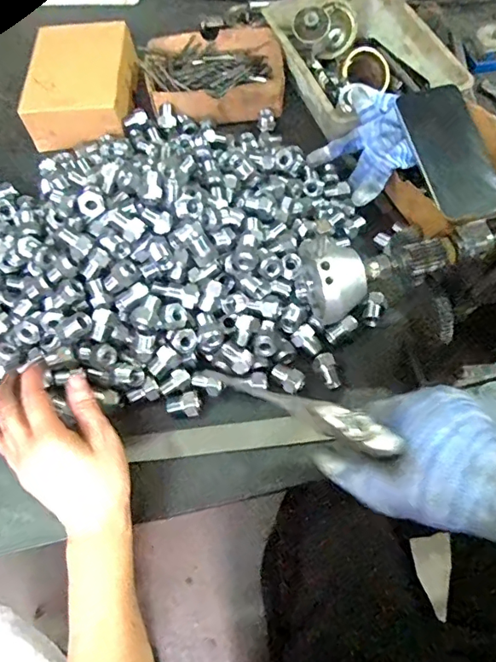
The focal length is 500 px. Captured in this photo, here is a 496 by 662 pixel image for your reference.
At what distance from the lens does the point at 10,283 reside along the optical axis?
0.51m

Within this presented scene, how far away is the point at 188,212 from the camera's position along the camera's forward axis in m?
0.45

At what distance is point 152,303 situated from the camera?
435 mm

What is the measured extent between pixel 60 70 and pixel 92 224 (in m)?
0.29

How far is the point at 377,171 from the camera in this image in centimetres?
52.2

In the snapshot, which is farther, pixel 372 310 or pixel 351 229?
pixel 351 229

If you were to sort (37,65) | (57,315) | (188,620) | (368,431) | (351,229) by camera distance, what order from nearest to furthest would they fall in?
(368,431) → (57,315) → (351,229) → (37,65) → (188,620)

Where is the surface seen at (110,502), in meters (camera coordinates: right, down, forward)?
(-0.099, 0.123, 0.359)

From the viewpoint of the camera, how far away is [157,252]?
45.1 cm

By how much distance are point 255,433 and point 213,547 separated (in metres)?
0.61

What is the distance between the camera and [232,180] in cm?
51.3

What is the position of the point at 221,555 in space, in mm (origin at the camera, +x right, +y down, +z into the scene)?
(-52, 432, 955)

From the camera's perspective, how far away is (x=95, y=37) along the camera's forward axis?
641mm

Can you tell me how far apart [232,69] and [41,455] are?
0.55 metres

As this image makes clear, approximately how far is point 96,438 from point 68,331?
4.25 inches

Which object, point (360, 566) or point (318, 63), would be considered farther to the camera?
point (318, 63)

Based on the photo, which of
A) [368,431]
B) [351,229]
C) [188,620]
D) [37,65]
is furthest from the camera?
[188,620]

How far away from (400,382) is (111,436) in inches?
10.16

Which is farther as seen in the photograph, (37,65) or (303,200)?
(37,65)

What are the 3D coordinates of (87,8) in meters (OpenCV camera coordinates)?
(-0.260, -0.521, 0.805)

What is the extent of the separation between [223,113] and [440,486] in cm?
51.7

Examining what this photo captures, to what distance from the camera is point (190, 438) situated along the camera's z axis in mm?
434

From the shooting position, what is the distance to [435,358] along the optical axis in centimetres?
45.6
